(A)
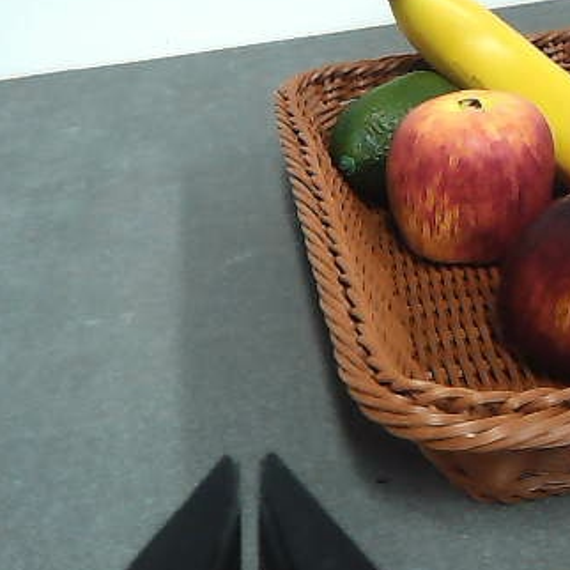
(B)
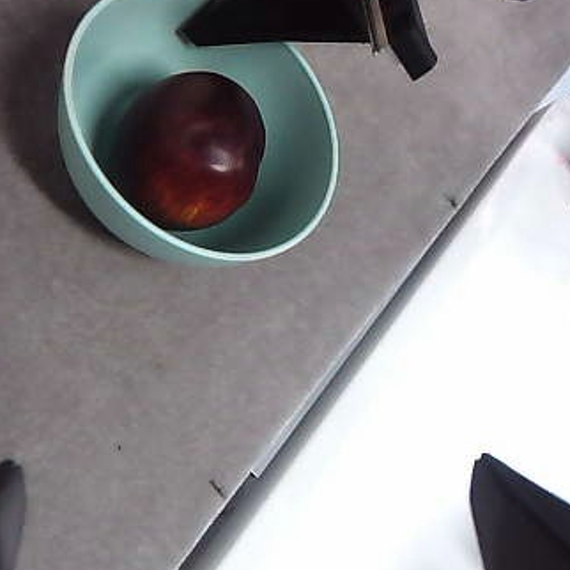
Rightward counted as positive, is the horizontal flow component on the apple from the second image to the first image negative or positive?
positive

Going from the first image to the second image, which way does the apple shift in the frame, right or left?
left

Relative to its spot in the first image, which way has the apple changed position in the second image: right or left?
left

